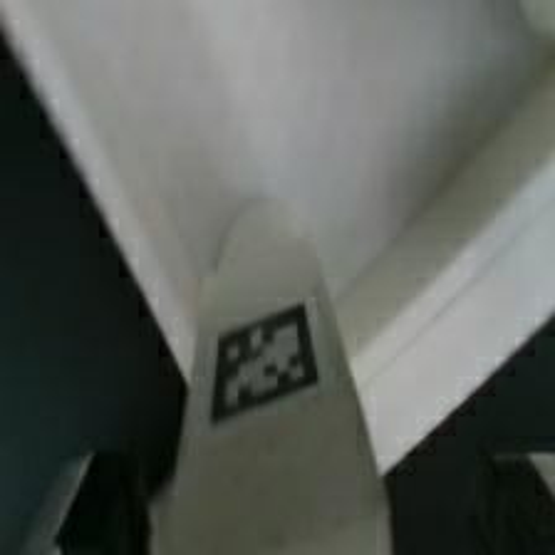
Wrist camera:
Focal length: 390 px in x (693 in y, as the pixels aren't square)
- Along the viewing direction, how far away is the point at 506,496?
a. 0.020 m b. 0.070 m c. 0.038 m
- b
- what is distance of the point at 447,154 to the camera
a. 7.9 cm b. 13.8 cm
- b
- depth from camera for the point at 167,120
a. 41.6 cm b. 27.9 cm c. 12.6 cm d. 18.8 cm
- c
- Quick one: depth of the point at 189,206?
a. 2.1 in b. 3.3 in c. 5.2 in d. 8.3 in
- c
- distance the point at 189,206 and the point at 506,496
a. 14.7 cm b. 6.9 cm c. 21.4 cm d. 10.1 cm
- d
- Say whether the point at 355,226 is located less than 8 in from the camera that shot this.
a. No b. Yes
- b
